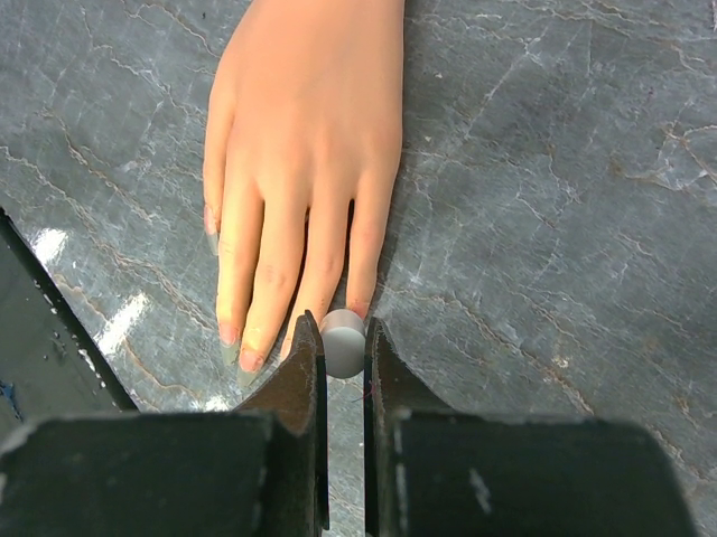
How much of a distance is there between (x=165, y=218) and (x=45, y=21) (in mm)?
152

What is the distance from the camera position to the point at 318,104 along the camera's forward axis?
15.7 centimetres

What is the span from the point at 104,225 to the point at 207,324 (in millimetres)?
86

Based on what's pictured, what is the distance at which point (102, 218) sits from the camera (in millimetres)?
238

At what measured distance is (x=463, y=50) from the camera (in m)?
0.17

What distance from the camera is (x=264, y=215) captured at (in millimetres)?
176

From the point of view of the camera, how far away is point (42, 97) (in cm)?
25.7

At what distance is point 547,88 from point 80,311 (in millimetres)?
257

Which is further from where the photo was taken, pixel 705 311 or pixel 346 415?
pixel 346 415

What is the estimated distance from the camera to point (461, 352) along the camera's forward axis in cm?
17.2

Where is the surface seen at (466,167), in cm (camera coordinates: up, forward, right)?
(4.0, 17.2, 4.3)

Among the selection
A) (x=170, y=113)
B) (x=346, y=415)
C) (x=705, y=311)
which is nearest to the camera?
(x=705, y=311)

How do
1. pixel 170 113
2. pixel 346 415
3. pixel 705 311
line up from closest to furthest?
pixel 705 311 < pixel 346 415 < pixel 170 113

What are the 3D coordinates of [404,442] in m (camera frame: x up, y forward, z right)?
(-0.014, 0.036, 0.004)

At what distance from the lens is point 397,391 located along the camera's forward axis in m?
0.09

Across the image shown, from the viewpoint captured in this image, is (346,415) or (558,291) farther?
(346,415)

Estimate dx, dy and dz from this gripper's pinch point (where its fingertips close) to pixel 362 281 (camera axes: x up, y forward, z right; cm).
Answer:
(1.6, 2.7, 0.4)

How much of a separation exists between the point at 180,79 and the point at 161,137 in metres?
0.03

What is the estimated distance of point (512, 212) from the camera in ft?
0.55

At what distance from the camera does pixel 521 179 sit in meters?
0.17

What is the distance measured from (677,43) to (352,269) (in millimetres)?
139

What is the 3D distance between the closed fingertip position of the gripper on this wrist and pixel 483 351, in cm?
5.6

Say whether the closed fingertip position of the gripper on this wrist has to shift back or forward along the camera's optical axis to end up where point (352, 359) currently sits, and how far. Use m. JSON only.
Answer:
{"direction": "back", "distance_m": 0.024}

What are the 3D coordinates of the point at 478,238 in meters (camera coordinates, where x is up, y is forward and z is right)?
(0.012, 0.170, 0.048)

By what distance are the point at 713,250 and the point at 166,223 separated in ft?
0.76

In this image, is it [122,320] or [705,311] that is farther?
[122,320]

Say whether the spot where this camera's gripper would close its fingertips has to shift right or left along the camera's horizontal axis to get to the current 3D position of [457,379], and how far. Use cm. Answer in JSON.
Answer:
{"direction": "right", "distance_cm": 4.2}
